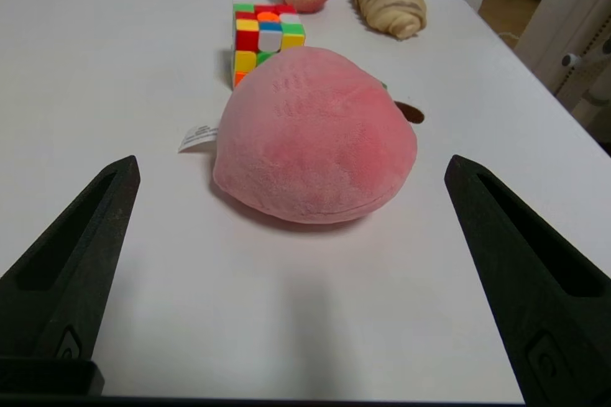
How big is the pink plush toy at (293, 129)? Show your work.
Actual size ≈ 11.4 cm
Edges: (230, 98), (402, 184)
Size in pixels = sqrt((402 - 230)^2 + (184 - 98)^2) = 192 px
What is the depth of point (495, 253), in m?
0.091
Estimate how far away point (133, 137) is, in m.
0.308
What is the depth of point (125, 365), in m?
0.189
